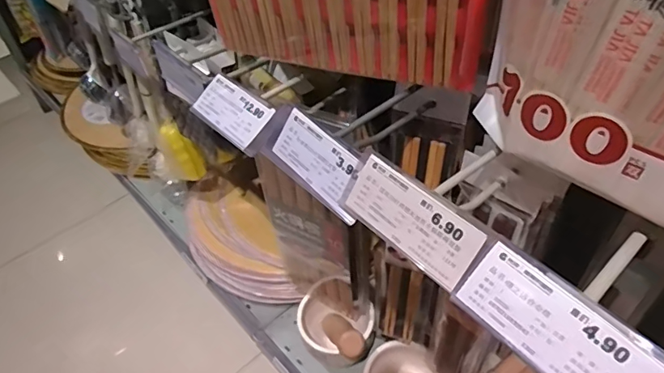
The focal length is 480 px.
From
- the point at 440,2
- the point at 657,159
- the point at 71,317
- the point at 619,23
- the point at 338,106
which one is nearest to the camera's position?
the point at 619,23

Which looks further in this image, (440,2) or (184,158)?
(184,158)

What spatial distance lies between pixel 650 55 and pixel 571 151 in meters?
0.067

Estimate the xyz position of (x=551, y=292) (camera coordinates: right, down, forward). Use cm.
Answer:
(11.0, 5.3, 24.7)

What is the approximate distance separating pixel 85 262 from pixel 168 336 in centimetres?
27.5

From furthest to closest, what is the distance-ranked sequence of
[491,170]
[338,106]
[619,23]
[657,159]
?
[338,106]
[491,170]
[657,159]
[619,23]

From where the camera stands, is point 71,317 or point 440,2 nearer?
point 440,2

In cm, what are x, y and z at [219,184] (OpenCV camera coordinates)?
(-22.9, -0.4, 97.4)

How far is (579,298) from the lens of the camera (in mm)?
243

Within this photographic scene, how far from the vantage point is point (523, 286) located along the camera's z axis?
0.253 metres

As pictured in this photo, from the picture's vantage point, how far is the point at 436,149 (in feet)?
1.478

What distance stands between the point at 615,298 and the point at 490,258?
0.297 metres

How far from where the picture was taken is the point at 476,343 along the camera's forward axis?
51.7cm

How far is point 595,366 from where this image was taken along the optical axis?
23.3 centimetres

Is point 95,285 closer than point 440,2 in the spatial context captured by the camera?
No

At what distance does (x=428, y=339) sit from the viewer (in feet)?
2.017

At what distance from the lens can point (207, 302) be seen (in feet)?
3.925

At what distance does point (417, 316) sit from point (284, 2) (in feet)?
1.307

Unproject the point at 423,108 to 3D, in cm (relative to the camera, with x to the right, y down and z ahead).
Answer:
(8.0, -6.8, 42.1)

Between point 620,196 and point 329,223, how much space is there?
32.5 cm

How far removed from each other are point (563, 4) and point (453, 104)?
0.646 feet

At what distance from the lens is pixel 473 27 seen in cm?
32.8

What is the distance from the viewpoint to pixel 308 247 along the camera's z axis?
1.987 feet
